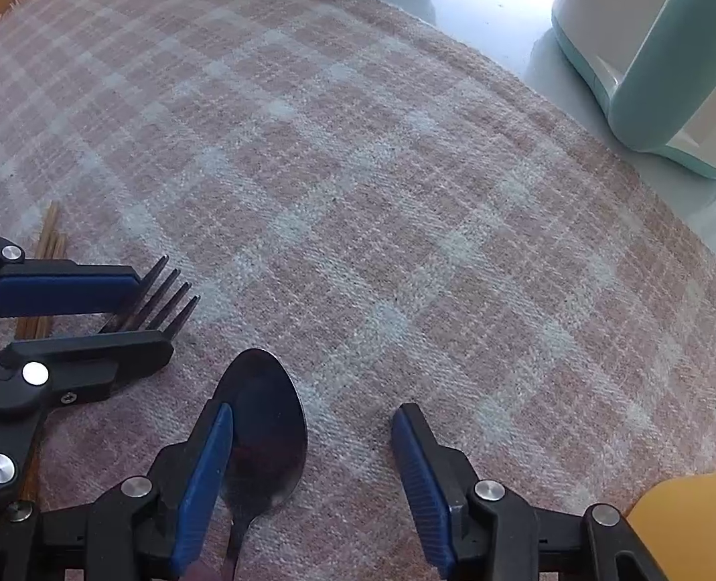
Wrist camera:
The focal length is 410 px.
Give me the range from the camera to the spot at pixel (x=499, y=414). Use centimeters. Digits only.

12.8

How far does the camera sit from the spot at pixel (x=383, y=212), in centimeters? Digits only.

15.2

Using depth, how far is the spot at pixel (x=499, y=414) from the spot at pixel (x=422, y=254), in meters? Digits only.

0.062

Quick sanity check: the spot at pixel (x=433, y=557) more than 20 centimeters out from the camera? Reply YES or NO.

NO

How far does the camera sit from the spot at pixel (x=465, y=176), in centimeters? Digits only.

16.1

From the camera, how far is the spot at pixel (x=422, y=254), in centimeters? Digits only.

14.7

